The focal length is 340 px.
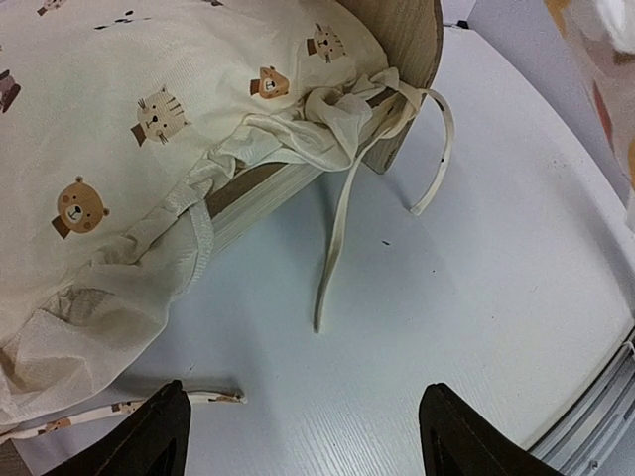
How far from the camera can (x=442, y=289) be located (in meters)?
0.32

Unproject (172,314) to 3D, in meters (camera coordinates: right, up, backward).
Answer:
(-0.118, -0.071, -0.270)

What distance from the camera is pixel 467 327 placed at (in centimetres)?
30.1

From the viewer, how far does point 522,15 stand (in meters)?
0.55

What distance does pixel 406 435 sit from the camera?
0.806 ft

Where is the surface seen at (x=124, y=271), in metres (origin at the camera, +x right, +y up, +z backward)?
(-0.088, -0.018, -0.145)

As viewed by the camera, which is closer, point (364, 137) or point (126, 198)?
point (126, 198)

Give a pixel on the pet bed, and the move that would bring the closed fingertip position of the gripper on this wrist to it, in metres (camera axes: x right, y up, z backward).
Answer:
[411, 51], offset (0.082, 0.196, -0.138)

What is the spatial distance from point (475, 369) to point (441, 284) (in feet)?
0.31

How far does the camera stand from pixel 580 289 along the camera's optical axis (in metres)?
0.34

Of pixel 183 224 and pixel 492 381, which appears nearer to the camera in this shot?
pixel 183 224

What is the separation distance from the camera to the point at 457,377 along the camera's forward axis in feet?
0.91

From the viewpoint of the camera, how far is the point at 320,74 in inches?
8.35

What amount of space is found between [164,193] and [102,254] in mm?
47

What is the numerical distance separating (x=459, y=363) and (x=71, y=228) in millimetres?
325

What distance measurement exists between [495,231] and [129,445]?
1.335ft

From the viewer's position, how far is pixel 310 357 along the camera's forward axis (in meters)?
0.27
